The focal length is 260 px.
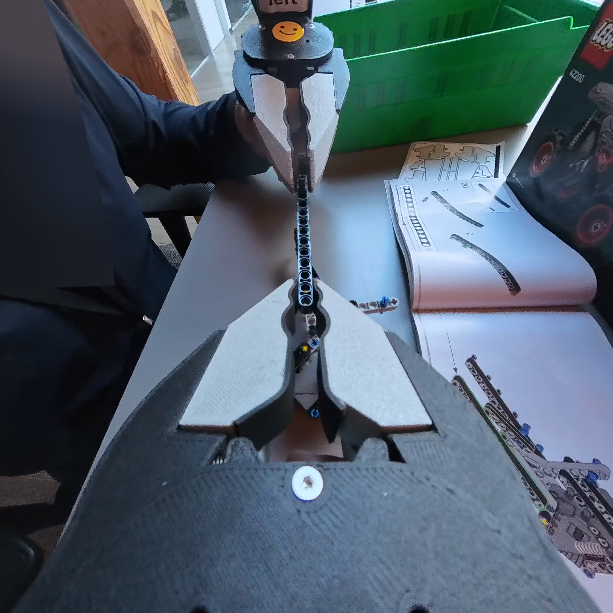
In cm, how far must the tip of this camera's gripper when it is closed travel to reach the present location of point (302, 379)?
6.5

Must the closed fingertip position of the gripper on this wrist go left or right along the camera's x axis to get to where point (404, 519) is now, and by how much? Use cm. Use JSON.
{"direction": "right", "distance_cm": 1.8}

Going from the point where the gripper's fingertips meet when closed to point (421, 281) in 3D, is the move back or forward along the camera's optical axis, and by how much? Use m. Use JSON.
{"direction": "forward", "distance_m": 0.055}

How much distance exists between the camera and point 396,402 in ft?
0.230

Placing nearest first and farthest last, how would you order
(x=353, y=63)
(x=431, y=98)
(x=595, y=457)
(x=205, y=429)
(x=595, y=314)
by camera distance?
(x=205, y=429), (x=595, y=457), (x=595, y=314), (x=353, y=63), (x=431, y=98)

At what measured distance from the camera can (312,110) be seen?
0.191 metres

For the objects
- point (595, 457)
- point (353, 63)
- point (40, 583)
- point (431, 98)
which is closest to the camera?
point (40, 583)

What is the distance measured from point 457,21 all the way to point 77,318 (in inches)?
25.73

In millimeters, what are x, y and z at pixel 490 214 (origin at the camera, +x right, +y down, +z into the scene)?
(187, -93, 261)

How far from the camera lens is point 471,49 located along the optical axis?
269 millimetres

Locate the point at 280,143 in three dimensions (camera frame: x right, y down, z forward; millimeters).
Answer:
(-18, -114, 180)

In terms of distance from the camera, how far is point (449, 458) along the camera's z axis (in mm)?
58

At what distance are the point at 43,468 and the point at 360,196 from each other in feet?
1.522

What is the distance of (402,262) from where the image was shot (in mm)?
251

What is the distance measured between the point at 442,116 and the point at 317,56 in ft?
0.698

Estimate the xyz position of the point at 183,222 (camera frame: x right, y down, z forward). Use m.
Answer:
(-0.276, -0.188, 0.576)

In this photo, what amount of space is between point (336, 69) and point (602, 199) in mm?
223

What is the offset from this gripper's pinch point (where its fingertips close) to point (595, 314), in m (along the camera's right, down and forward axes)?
(0.223, 0.021, 0.045)

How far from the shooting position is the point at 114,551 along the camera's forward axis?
0.135 ft

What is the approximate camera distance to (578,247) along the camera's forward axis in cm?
21.0

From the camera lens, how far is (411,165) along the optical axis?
32.9 cm

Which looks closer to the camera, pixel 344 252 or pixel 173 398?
pixel 173 398

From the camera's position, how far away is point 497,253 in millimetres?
212

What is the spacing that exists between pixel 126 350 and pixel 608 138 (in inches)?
18.62

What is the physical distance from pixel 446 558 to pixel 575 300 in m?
0.241

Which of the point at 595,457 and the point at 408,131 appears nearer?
the point at 595,457
